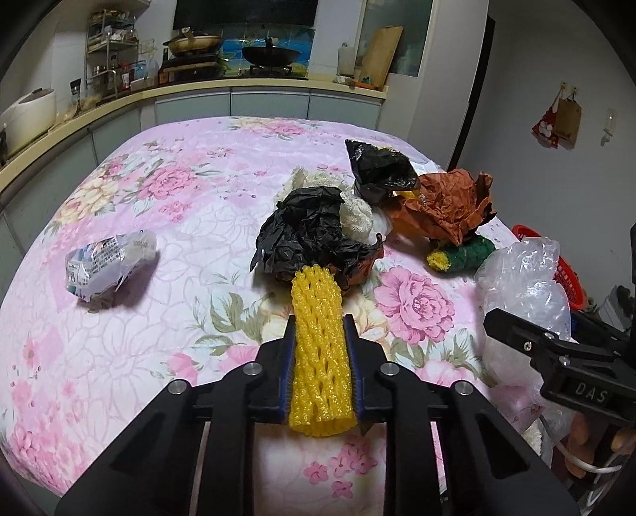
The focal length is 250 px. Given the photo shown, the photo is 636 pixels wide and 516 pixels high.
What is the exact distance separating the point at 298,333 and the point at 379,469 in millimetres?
79

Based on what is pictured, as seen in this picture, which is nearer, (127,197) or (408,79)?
(127,197)

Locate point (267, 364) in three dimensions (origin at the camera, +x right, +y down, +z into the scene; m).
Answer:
(-0.018, 0.036, 0.081)

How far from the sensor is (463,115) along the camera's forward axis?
86.1 cm

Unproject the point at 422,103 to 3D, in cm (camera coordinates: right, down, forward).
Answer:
(44.6, -68.0, 80.7)

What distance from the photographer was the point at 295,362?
0.295 ft

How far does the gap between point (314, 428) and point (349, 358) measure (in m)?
0.030

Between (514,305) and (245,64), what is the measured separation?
1.709m

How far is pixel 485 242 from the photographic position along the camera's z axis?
178 millimetres

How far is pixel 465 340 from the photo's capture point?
140 millimetres

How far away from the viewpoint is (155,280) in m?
0.143

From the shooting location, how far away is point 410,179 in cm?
17.5

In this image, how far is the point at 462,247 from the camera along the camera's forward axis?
0.180 meters

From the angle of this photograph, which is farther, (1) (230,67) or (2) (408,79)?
(1) (230,67)

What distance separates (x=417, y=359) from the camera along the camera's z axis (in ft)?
0.424

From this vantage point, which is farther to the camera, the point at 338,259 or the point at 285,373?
the point at 338,259

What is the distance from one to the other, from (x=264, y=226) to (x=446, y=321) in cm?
14.0

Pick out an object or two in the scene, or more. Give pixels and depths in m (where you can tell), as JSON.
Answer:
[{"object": "floral-covered table", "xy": [159, 317], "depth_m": 0.124}, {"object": "black crumpled bag", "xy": [306, 234], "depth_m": 0.139}, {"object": "printed wrapper", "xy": [111, 262], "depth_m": 0.106}, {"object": "yellow foam net", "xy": [318, 369]}]
